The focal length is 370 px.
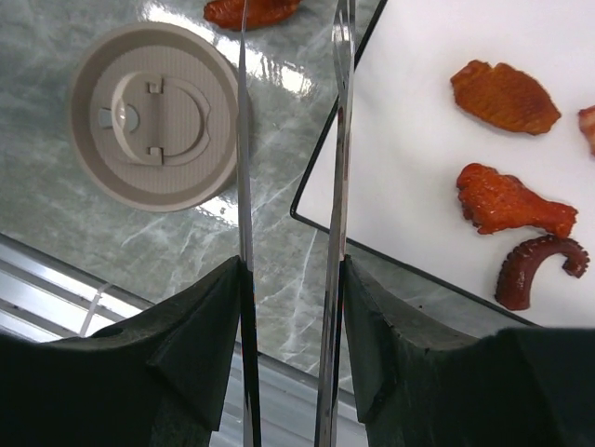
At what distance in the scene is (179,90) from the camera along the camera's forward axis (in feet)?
0.74

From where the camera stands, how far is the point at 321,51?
0.756 feet

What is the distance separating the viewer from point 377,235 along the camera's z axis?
9.04 inches

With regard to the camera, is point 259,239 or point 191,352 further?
point 259,239

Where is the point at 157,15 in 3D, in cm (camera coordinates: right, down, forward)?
(-9.4, -13.2, 23.1)

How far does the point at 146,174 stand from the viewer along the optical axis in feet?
0.77

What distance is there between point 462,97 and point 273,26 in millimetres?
124

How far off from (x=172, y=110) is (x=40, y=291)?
0.553 ft

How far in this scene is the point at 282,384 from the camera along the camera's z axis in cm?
26.7

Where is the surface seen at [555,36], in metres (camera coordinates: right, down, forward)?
(0.147, -0.108, 0.211)

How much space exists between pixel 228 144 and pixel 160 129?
0.04 m

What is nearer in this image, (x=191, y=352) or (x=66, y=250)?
(x=191, y=352)

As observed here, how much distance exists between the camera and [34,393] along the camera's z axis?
42 millimetres

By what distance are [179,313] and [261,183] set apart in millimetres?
164

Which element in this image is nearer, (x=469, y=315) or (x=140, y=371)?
(x=140, y=371)

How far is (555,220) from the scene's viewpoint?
212 mm

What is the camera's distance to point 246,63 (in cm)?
23.3
